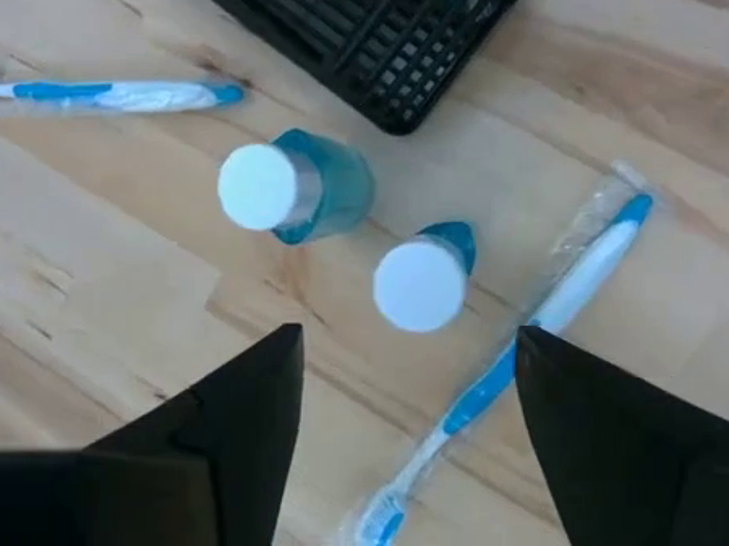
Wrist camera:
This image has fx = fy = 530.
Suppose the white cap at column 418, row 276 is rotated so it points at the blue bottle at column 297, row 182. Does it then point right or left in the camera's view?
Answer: Left.
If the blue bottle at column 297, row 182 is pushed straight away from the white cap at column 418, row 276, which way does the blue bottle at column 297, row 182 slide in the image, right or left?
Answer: Left.
